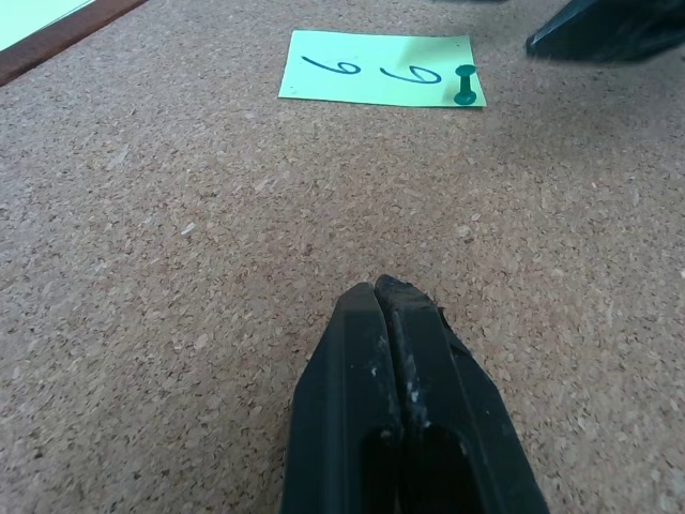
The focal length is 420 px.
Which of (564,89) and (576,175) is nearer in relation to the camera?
(576,175)

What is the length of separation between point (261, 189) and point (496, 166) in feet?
0.249

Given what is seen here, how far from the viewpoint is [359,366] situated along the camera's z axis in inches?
2.64

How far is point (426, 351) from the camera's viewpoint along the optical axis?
6.9 cm

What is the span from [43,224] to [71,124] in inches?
1.88

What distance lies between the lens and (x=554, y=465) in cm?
8.6

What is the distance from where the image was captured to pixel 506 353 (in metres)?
0.100

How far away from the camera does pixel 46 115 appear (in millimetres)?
152

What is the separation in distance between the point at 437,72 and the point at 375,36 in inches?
1.46

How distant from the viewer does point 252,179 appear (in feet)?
0.435

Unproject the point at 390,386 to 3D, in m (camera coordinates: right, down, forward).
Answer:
(0.007, 0.019, 0.063)

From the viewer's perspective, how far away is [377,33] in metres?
0.188

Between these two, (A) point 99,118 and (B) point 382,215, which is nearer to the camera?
(B) point 382,215

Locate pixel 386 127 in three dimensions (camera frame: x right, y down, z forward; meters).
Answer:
(0.016, -0.047, 0.148)

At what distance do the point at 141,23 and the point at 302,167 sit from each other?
0.419ft

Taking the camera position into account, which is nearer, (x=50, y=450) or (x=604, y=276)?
(x=50, y=450)

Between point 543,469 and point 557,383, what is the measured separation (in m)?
0.020

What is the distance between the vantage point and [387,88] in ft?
0.534

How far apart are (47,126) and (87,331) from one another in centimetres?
9.0

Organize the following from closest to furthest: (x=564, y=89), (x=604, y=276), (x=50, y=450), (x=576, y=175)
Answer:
(x=50, y=450) → (x=604, y=276) → (x=576, y=175) → (x=564, y=89)

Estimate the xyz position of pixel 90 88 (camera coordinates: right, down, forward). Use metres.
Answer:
(-0.098, -0.068, 0.162)

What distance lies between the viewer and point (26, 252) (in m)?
0.116

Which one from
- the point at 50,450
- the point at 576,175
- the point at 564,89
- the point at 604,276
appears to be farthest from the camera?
the point at 564,89
